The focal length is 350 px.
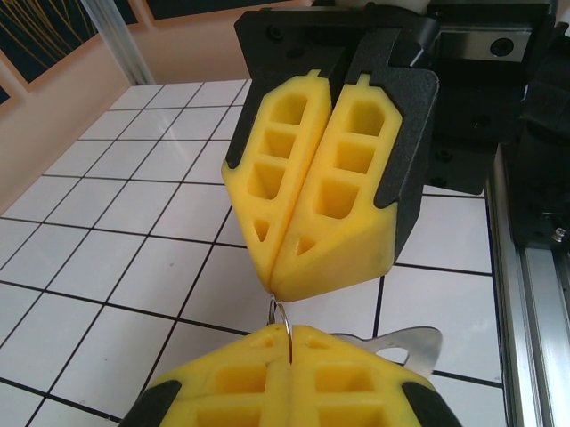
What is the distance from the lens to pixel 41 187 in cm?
59.6

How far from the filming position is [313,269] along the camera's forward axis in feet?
0.31

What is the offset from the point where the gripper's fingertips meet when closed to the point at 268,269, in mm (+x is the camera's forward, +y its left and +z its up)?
(2, 5, 20)

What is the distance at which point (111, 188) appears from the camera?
54.9cm

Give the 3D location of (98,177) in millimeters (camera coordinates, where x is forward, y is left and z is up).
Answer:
(579, 306, 63)

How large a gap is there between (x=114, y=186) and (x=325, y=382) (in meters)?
0.56

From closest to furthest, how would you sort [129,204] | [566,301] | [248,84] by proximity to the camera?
1. [566,301]
2. [129,204]
3. [248,84]

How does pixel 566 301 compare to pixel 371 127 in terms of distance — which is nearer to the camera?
pixel 371 127

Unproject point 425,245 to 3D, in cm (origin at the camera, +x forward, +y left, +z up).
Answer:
(36.4, -14.7, -3.1)

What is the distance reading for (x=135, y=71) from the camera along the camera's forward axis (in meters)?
0.82

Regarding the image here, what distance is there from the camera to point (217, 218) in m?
0.46

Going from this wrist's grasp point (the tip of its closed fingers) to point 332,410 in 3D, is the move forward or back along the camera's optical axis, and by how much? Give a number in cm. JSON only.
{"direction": "back", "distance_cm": 3.5}

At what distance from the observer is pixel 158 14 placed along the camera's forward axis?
722mm

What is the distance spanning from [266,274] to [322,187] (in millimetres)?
28

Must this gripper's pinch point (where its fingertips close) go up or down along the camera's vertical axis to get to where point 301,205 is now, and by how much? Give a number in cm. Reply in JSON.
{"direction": "up", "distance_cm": 3.7}

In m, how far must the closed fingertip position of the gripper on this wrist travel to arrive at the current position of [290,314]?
0.26

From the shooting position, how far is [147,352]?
350 mm

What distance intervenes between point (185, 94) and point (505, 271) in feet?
2.07

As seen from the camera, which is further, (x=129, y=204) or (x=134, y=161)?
(x=134, y=161)

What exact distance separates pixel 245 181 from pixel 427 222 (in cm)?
32.3

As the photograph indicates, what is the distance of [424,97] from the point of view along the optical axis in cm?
9.2

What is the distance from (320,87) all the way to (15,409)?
16.73 inches

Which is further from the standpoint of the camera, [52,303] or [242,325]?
[52,303]

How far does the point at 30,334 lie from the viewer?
0.40 metres

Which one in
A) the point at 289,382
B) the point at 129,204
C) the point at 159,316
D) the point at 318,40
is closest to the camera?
the point at 289,382

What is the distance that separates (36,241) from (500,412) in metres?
0.58

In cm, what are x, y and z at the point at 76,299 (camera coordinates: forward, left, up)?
(41.6, 24.7, -10.0)
